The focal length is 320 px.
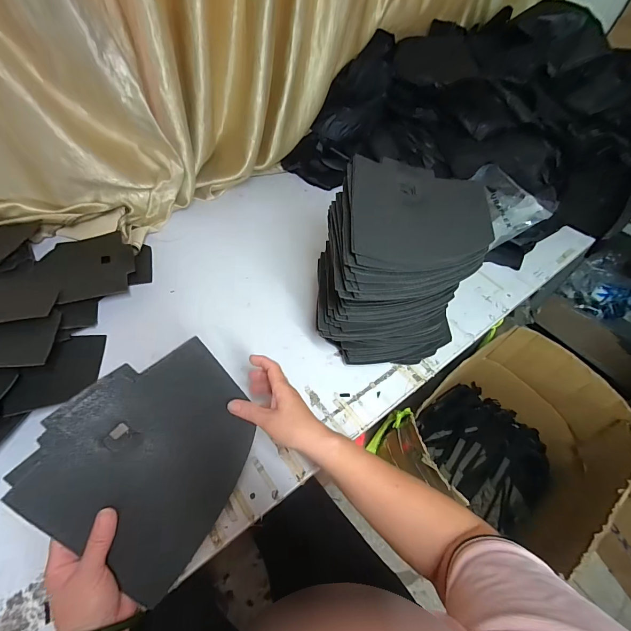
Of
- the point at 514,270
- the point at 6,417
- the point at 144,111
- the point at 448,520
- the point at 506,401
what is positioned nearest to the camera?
the point at 448,520

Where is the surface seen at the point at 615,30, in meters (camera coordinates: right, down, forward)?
(1.279, -1.213, 1.352)

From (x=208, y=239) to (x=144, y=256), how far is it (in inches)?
6.11

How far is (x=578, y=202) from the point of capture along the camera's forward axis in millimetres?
958

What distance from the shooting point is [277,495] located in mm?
485

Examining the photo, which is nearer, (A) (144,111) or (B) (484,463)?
(A) (144,111)

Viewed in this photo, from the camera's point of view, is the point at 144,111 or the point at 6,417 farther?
the point at 144,111

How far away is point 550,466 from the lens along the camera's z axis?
1.125 meters

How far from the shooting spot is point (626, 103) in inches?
37.43

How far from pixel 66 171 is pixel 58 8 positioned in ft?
0.930

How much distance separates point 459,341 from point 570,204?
0.700m

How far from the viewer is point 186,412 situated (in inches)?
14.92

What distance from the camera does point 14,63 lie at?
550 mm

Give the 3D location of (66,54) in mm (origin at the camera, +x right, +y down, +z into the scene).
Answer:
(-436, -457, 557)

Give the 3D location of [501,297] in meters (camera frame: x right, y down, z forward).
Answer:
(0.449, -0.043, 0.766)

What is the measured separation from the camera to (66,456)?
32.0 cm

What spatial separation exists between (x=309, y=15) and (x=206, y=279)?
0.679 meters

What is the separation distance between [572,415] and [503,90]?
103.9 cm

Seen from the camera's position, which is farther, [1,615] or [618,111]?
[618,111]

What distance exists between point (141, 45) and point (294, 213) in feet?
1.519

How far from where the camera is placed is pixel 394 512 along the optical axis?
0.352 meters

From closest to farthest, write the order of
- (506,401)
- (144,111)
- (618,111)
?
(144,111), (618,111), (506,401)

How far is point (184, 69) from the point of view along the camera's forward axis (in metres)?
0.714
